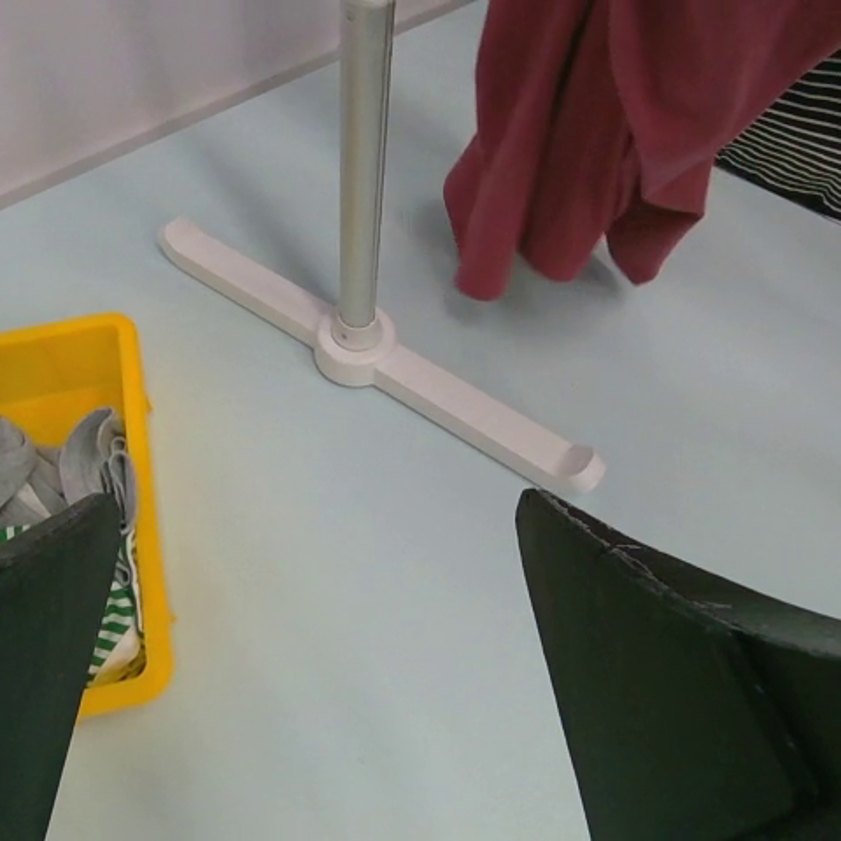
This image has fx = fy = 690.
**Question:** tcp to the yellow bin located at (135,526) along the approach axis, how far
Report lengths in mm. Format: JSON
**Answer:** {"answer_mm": 115}

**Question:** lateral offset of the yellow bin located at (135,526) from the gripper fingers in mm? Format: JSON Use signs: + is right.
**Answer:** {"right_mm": -101}

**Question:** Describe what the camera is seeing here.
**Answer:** Two dark gripper fingers are over a pale surface with a white stand base and metal pole, a yellow bin of fabric items at left, and a dark red cloth hanging at upper right.

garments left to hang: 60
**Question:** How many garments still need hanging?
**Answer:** 60 garments

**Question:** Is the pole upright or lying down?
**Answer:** Upright

